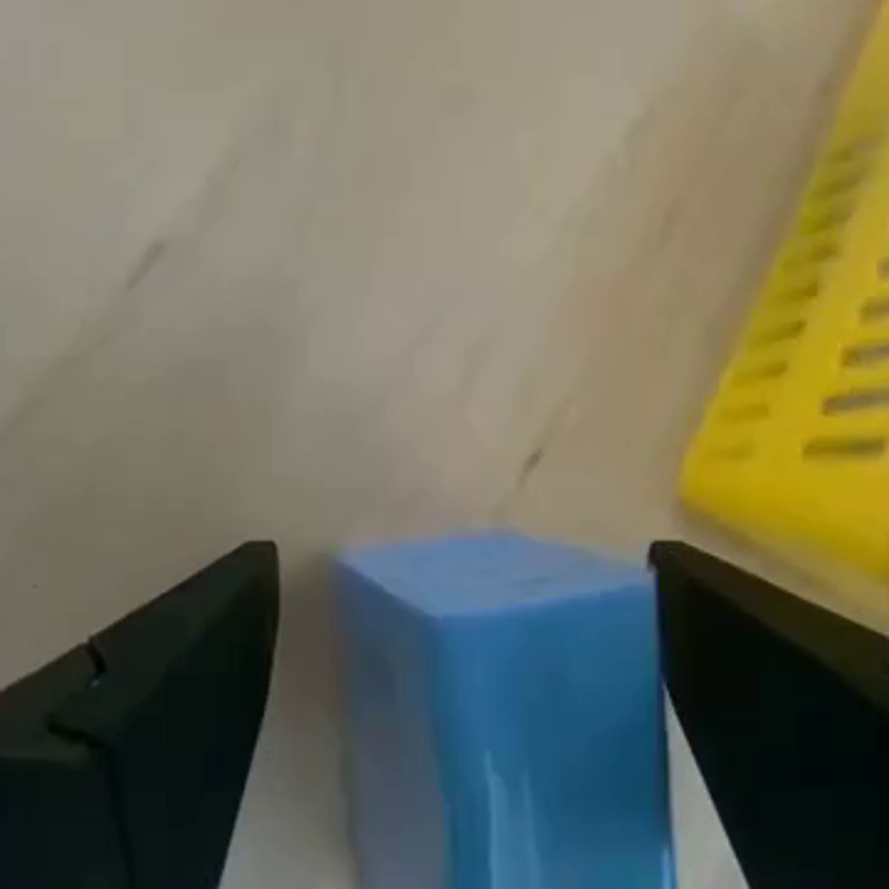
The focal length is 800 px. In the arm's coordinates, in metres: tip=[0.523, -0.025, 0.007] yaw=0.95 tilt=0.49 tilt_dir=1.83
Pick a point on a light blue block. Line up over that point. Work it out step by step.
Light blue block: at (502, 705)
Where the gripper would land: (476, 580)
Error right in the image ≈ -0.010 m, after correcting for the viewing angle (in raw pixels, the point is right of the landing spot)
Error up in the image ≈ -0.008 m
Image right, in the arm's axes = (cos(yaw), sin(yaw)) = (cos(0.95), sin(0.95)) = (0.582, 0.813)
Image up, in the arm's axes = (-sin(yaw), cos(yaw)) = (-0.813, 0.582)
Move = error right × image right + error up × image up = -0.010 × (0.582, 0.813) + (-0.008) × (-0.813, 0.582) = (0.001, -0.013) m
Goal = tip + move = (0.523, -0.025) + (0.001, -0.013) = (0.524, -0.038) m
Length of the move = √(0.001² + (-0.013)²) = 0.013 m
Lined up before moving (within 0.02 m)? 0.013 < 0.02, so yes
